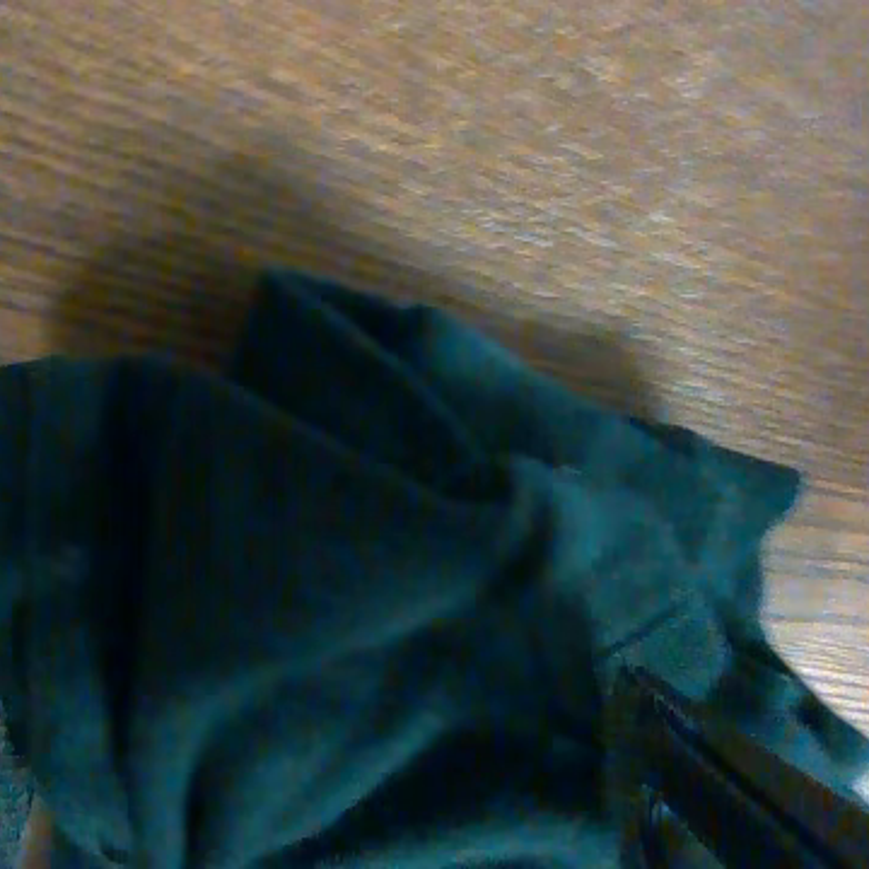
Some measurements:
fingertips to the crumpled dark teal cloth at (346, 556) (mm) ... 22
